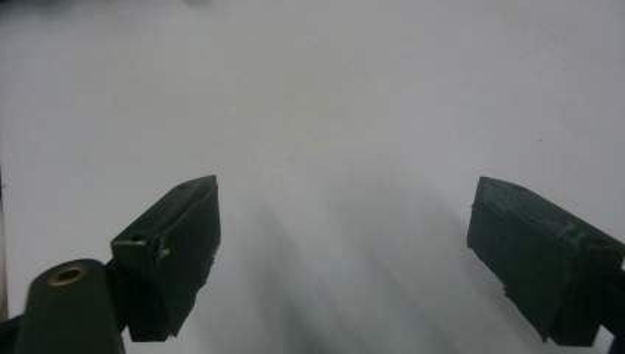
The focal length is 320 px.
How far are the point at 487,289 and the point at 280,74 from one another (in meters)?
0.176

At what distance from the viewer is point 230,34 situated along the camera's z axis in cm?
26.0

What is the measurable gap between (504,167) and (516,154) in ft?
0.040

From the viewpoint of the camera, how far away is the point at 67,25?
0.294 m

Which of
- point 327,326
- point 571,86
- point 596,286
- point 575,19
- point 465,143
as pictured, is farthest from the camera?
point 575,19

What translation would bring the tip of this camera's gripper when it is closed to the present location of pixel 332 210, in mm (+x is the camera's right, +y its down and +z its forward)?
(1, 7, 41)

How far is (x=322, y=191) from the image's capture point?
0.160 metres

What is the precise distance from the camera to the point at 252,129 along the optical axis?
0.626 feet

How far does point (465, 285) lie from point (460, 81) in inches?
5.24

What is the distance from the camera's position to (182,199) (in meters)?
0.078

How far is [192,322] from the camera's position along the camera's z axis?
127 mm

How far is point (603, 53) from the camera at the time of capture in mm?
209

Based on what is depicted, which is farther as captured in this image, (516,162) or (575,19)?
(575,19)

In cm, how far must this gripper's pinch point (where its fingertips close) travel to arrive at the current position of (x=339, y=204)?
4.3

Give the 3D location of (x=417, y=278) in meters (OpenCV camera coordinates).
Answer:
(0.044, 0.041, 0.130)

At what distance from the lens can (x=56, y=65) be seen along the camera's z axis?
253mm

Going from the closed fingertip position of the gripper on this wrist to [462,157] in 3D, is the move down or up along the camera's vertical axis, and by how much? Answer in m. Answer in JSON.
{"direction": "up", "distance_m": 0.019}

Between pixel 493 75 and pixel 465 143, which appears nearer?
pixel 465 143

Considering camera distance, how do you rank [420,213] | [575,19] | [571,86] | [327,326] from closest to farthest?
1. [327,326]
2. [420,213]
3. [571,86]
4. [575,19]

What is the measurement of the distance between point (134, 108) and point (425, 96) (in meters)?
0.189

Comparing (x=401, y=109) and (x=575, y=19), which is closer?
(x=401, y=109)

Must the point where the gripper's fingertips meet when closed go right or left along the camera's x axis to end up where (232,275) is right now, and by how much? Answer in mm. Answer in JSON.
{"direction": "left", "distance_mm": 43}

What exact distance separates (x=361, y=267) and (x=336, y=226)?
0.073 ft

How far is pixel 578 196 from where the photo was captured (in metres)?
0.147

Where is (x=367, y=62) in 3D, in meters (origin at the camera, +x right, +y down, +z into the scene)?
(0.039, -0.080, 0.223)

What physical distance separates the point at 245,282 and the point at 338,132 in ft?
0.315

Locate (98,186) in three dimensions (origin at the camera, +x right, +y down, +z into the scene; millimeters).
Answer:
(-116, 5, 173)
